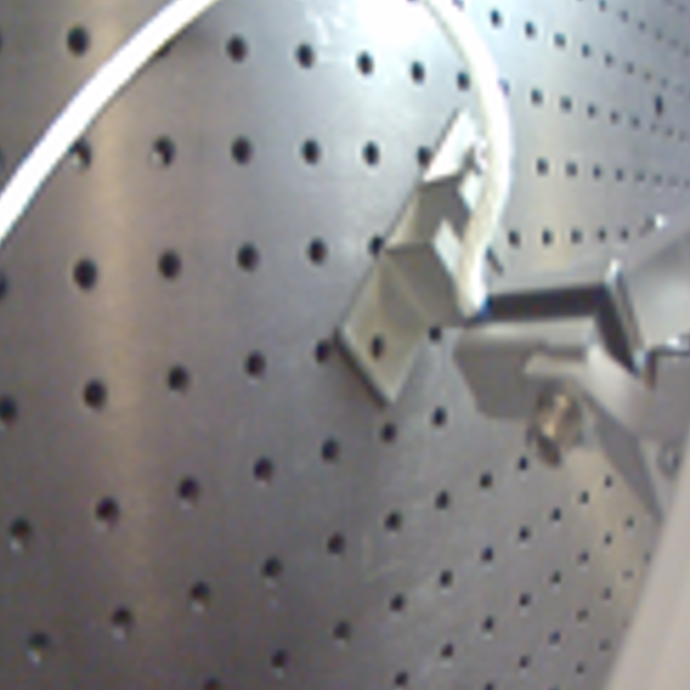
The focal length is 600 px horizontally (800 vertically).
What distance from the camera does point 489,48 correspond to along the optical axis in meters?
0.23

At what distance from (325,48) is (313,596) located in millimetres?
136

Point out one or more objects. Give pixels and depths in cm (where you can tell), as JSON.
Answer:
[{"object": "cord", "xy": [127, 59]}, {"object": "perforated board", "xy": [161, 489], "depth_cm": 15.9}, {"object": "small metal clip", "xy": [421, 246], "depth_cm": 18.3}]

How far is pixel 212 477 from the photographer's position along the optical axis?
0.553ft

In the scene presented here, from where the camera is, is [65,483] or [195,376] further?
[195,376]

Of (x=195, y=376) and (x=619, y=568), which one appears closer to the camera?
(x=195, y=376)

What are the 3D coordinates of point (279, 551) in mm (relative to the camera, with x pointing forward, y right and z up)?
(181, -20, -49)

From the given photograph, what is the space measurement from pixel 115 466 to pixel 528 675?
20.5 cm

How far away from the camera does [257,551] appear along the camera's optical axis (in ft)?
0.58

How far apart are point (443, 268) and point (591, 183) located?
13.9cm

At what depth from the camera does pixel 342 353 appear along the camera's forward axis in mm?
194

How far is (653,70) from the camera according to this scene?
32.4 centimetres

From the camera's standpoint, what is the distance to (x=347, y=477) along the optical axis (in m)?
0.20

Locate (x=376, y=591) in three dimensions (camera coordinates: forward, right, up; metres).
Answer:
(0.203, 0.011, -0.065)

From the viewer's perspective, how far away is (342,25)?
192 millimetres

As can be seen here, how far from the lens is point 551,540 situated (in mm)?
262

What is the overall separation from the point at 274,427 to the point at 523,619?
14.7 centimetres

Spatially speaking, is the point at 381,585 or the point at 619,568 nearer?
the point at 381,585
